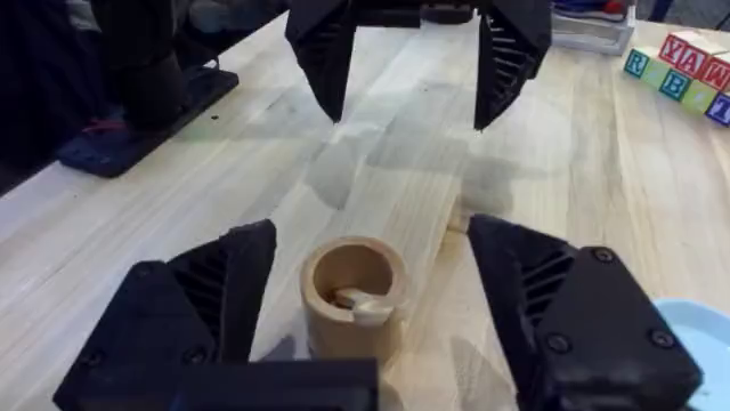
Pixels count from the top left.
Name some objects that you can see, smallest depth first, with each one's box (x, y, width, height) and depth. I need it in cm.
1. wooden cup: [301, 236, 105, 128]; 24.9 cm
2. wooden alphabet block: [675, 35, 53, 44]; 46.6 cm
3. wooden alphabet block: [681, 80, 36, 34]; 46.8 cm
4. wooden alphabet block: [660, 68, 31, 34]; 49.0 cm
5. wooden alphabet block: [641, 55, 30, 35]; 50.8 cm
6. wooden alphabet block: [624, 47, 34, 31]; 52.7 cm
7. white tray: [552, 6, 83, 50]; 58.6 cm

